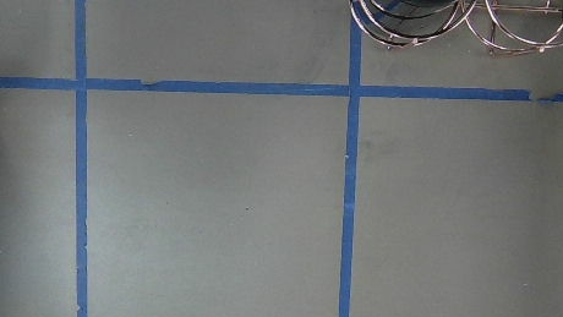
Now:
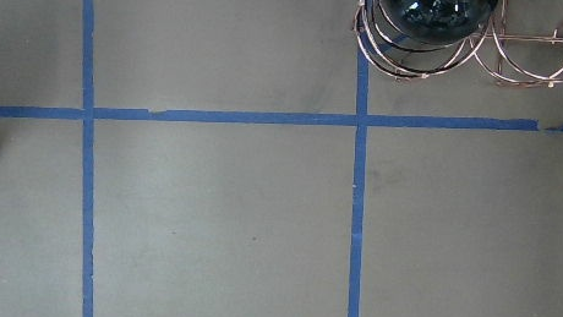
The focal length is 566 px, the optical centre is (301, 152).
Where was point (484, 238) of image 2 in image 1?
[475, 208]
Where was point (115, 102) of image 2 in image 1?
[108, 72]
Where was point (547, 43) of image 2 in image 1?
[540, 13]
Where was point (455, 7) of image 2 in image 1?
out of view
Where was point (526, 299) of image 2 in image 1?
[517, 268]
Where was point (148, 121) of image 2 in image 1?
[141, 92]
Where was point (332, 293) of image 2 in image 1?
[324, 263]
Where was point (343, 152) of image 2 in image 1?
[335, 122]
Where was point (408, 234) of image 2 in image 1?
[400, 204]
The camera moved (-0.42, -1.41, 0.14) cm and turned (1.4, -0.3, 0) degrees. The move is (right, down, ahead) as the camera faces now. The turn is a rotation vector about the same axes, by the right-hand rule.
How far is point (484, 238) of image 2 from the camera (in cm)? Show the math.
Match in image 1: (475, 208)
Lens distortion: small
Without the rotation = (475, 208) rotated by (-1.4, 0.3, 0) degrees = (479, 222)
Parallax in y = 222 - 238 = -16 px
Pixels from centre = 222 - 152 = 70 px
Depth = (focal length · move down - pixels from centre · move ahead) / parallax = (566 · (-1.41) - 70 · 0.14) / (-16) = (-798.06 - 9.8) / (-16) = -807.86 / (-16) = 50.5 cm
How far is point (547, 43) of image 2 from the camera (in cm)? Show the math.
Match in image 1: (540, 13)
Lens distortion: small
Without the rotation = (540, 13) rotated by (-1.4, 0.3, 0) degrees = (542, 27)
Parallax in y = 27 - 43 = -16 px
Pixels from centre = 27 - 152 = -125 px
Depth = (focal length · move down - pixels from centre · move ahead) / parallax = (566 · (-1.41) - (-125) · 0.14) / (-16) = (-798.06 - (-17.5)) / (-16) = -780.56 / (-16) = 48.8 cm
